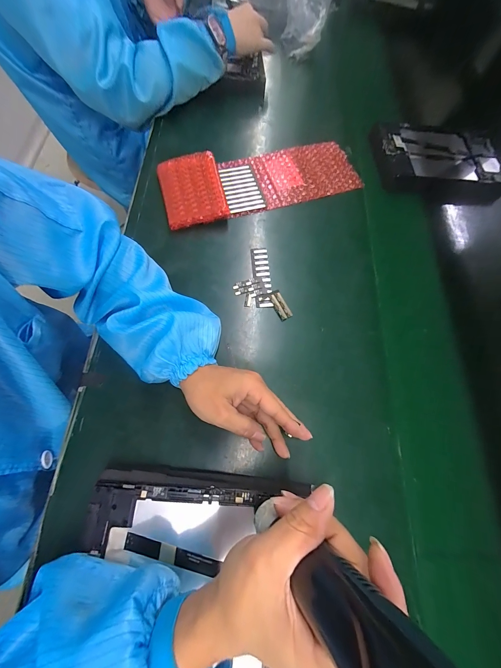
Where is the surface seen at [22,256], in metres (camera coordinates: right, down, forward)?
(-0.194, -0.066, 0.219)

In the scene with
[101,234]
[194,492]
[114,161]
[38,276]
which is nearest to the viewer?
[38,276]

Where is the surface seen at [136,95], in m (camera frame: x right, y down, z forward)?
(-0.192, -0.401, 0.433)

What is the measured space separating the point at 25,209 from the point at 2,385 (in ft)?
0.541

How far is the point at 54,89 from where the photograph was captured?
519mm

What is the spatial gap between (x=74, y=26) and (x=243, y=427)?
0.620 meters

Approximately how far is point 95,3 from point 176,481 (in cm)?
66.3

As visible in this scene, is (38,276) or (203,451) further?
(203,451)

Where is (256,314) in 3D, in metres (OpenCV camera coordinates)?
(0.008, -0.027, 0.359)

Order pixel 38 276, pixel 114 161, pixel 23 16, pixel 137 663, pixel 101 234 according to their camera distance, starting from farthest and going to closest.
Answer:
pixel 114 161 > pixel 23 16 > pixel 101 234 > pixel 38 276 > pixel 137 663

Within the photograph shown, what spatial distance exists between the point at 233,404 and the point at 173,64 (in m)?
0.556

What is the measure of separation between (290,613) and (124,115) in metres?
0.670

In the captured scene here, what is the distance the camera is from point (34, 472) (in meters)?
0.273

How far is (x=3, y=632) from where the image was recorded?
187 millimetres

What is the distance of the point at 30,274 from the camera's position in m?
0.229

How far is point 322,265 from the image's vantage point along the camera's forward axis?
1.303 ft

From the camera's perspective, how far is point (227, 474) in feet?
0.948

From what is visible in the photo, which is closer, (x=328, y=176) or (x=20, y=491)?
(x=20, y=491)

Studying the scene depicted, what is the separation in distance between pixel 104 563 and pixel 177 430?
126mm

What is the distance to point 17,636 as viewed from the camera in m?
0.196

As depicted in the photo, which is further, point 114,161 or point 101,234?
point 114,161

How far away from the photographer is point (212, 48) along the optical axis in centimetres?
43.8

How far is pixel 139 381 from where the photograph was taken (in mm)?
324
